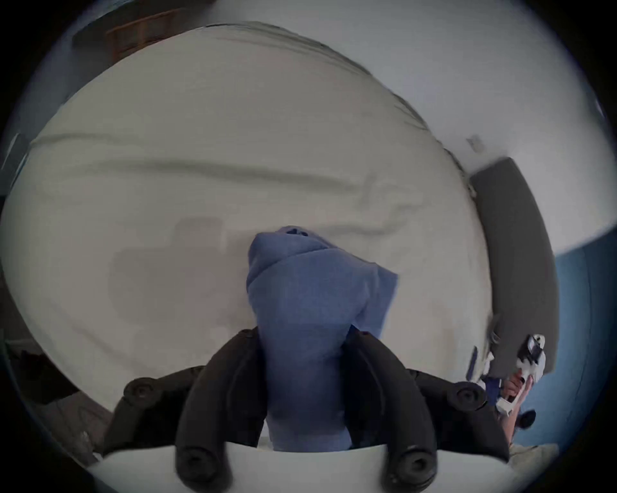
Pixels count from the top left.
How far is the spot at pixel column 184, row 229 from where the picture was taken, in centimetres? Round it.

17 cm.

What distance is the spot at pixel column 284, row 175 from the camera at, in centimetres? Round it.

24 cm.

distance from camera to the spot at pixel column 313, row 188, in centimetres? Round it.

26 cm.

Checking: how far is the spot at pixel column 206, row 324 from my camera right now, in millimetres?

156 mm.

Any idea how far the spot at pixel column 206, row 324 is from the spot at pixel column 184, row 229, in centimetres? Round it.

10 cm.

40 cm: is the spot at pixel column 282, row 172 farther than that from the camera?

No.

